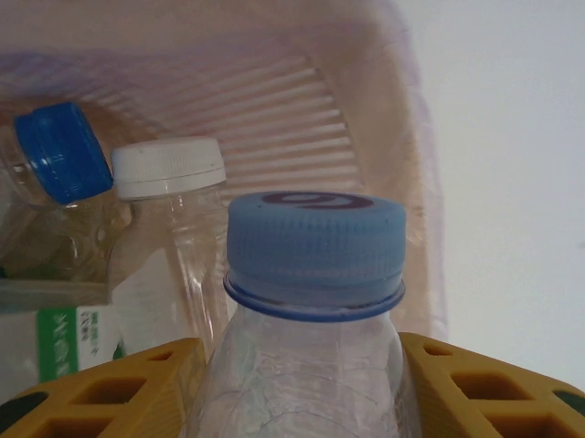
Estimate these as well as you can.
Stitching this image onto the left end of a panorama, would the blue cap located at column 59, row 145 sit nearer the stitch line than the far edge?
(A) no (B) yes
A

For an observer opposite the camera and looking at it, does the white-capped bottle located at column 165, row 271 appear to the left of the blue cap located at column 59, row 145?
(A) no (B) yes
B

